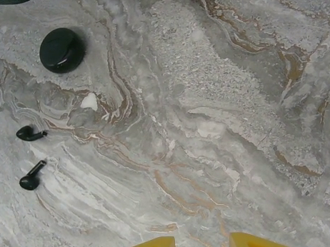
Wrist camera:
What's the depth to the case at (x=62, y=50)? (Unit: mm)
about 285 millimeters

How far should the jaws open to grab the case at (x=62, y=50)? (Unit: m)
about 0.048 meters

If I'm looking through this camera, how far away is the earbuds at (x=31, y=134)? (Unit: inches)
about 11.7 inches

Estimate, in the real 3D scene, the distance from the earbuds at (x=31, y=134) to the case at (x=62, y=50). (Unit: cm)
about 9.6 centimeters

